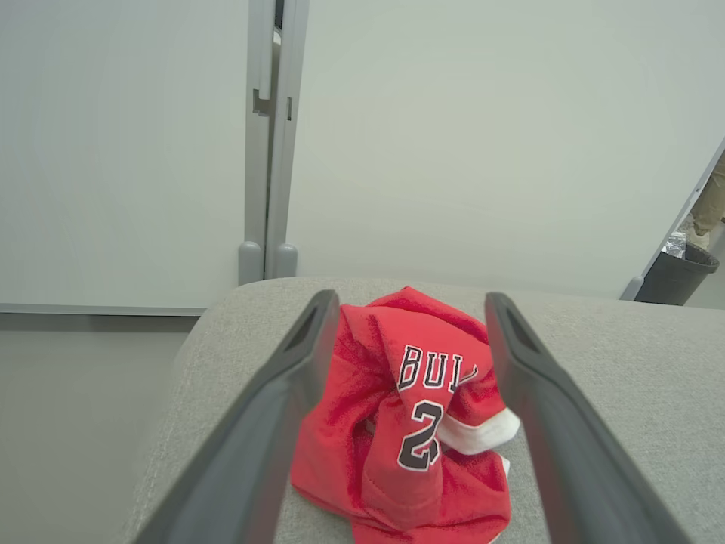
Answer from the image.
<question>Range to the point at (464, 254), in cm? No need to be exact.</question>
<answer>82</answer>
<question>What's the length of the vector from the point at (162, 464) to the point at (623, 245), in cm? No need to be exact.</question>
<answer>104</answer>
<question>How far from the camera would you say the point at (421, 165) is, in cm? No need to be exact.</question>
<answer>69</answer>
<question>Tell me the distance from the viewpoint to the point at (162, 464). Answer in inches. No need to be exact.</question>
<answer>10</answer>
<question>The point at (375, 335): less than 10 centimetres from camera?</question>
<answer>no</answer>
